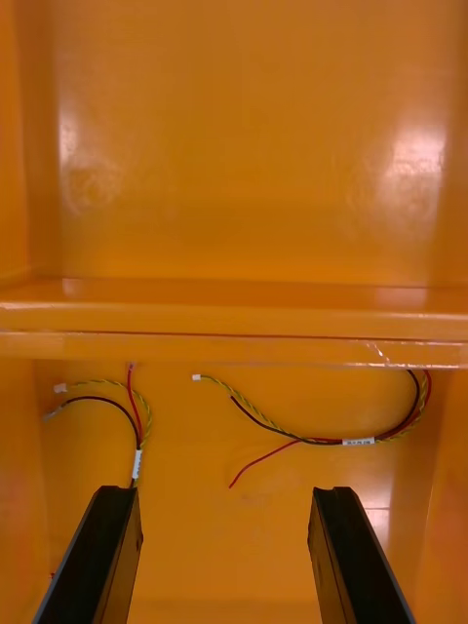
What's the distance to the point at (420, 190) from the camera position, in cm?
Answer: I'd estimate 25.2 centimetres.
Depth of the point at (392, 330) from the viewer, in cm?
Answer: 20.5 centimetres from the camera.
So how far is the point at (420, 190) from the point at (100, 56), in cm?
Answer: ~21.9 centimetres
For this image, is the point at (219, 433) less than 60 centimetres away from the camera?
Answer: Yep
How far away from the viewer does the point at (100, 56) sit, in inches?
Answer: Depth: 9.1 inches.
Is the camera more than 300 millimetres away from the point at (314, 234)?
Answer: Nope
